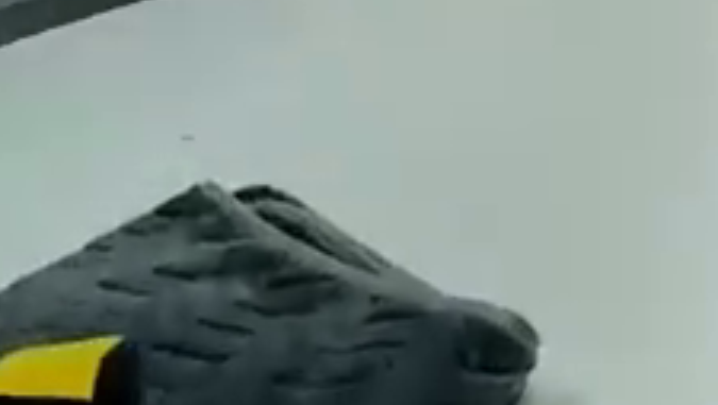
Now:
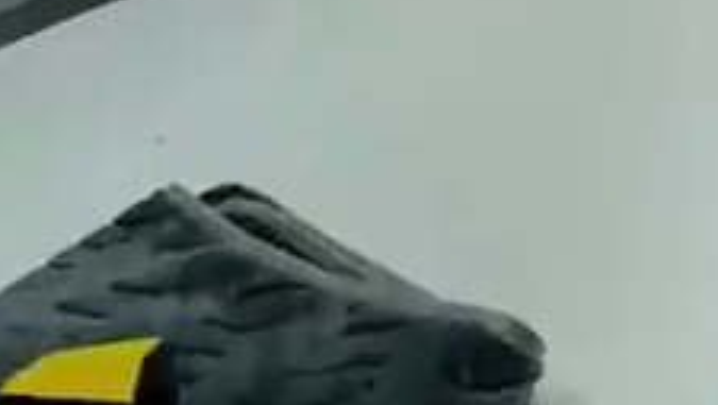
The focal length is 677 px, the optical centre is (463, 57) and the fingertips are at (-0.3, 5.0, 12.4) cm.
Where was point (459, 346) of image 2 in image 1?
[469, 335]
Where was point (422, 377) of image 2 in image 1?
[435, 359]
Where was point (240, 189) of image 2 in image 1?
[269, 191]
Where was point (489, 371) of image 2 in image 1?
[495, 357]
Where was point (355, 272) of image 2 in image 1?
[372, 269]
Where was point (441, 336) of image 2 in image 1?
[453, 326]
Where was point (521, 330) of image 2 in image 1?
[522, 325]
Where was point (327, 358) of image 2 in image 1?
[351, 340]
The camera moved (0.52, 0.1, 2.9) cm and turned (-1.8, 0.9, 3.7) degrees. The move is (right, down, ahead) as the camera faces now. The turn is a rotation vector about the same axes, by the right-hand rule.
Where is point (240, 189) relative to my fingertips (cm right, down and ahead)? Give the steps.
Match in image 1: (269, 191)
Lens distortion: too large to triangulate
Depth by eye ~ 28.1 cm
Right of the camera ~ -9.8 cm
Down from the camera ~ 5.8 cm
Offset = (right, down, depth) - fingertips = (-9.8, 5.8, 28.1) - (-0.3, 5.0, 12.4) = (-9.5, 0.8, 15.7) cm
Between the fingers? no
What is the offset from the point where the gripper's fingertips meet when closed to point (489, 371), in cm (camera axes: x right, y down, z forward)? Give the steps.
Match in image 1: (495, 357)
Lens distortion: significant, but it mostly cancels in the depth
Without the rotation = (495, 357) rotated by (1.8, -0.9, -3.7) degrees = (502, 329)
Disparity in y = 329 - 371 = -42 px
Pixels from centre = 329 - 57 = 272 px
Depth = (focal length * move down - pixels from centre * move ahead) / disparity = (677 * 0.1 - 272 * 2.9) / (-42) = (67.7 - 788.8) / (-42) = -721.1 / (-42) = 17.2 cm
Right of the camera ~ 0.7 cm
Down from the camera ~ 8.6 cm
Offset = (right, down, depth) - fingertips = (0.7, 8.6, 17.2) - (-0.3, 5.0, 12.4) = (1.0, 3.6, 4.8) cm
Between the fingers? no
